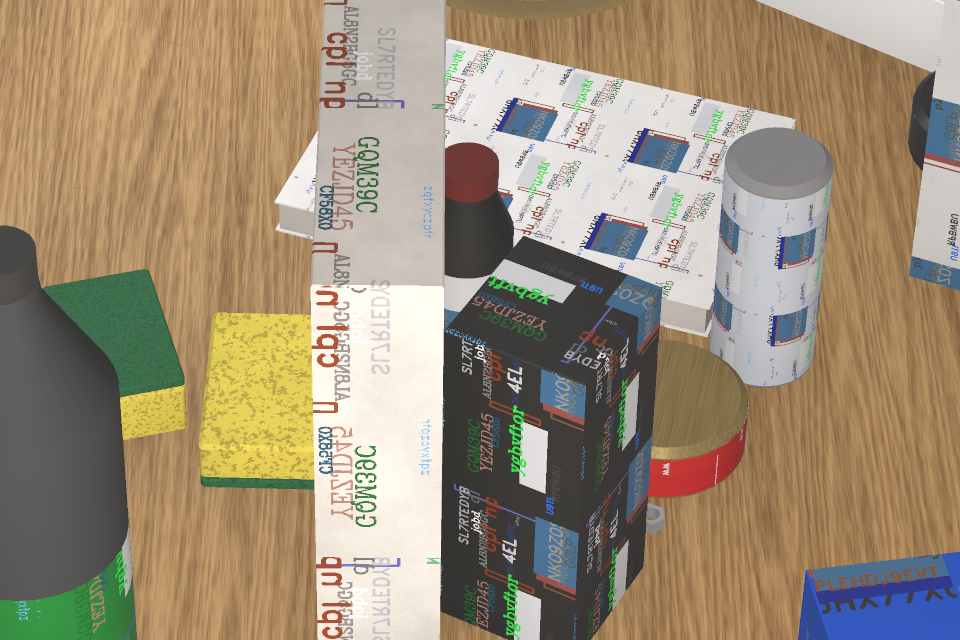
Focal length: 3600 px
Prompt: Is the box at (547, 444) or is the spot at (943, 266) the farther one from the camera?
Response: spot at (943, 266)

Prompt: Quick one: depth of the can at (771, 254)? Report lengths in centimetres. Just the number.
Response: 176

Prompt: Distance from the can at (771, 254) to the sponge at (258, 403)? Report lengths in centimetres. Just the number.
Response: 26

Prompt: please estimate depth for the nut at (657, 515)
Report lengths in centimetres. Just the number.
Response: 175

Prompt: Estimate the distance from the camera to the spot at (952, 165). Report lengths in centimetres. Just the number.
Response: 183

